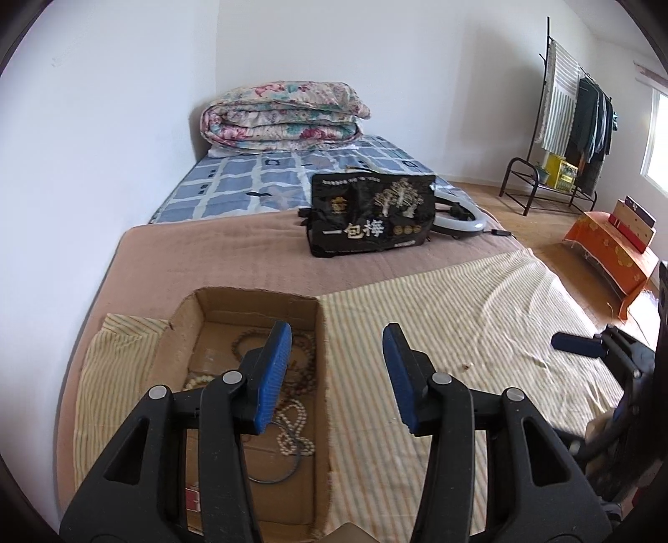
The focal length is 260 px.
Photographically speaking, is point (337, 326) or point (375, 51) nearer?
point (337, 326)

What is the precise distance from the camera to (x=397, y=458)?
7.97 inches

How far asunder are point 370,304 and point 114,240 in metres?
0.542

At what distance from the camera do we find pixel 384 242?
18.48 inches

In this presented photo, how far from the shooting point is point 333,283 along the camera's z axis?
15.94 inches

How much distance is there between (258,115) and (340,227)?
813mm

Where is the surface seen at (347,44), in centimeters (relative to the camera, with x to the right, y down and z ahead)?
(7.3, -131.1, 113.1)

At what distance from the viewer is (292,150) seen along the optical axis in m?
1.068

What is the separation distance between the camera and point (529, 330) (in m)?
0.334

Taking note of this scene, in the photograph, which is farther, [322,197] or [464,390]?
[322,197]

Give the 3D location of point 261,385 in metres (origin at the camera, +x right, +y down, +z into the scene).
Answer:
(-0.024, 0.040, 0.075)

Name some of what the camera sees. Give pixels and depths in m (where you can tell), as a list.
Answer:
- folded floral quilt (284, 117): 0.959 m
- white ring light (459, 213)
- open cardboard box (322, 401): 0.212 m
- dark bangle (276, 472)
- clothes rack (576, 109)
- orange tablecloth (610, 247)

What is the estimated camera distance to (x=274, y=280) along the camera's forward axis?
402mm

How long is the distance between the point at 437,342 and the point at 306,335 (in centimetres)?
17.8

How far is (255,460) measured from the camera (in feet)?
0.621

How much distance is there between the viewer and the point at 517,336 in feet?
1.072

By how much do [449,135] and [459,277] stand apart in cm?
167.8

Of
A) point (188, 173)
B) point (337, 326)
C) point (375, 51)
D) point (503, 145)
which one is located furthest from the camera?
point (503, 145)
